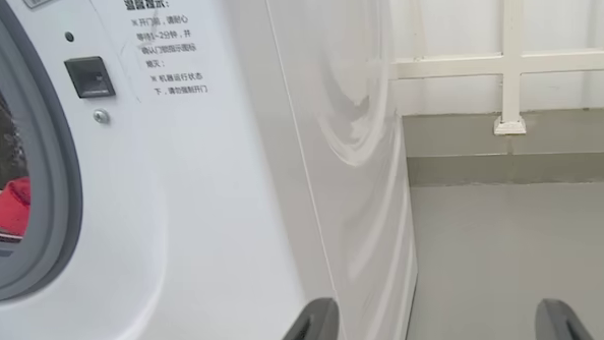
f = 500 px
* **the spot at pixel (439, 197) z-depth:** 1046 mm
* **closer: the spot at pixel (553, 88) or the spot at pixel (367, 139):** The spot at pixel (367, 139)
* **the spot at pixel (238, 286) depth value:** 351 mm
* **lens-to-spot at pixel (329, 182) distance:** 401 mm
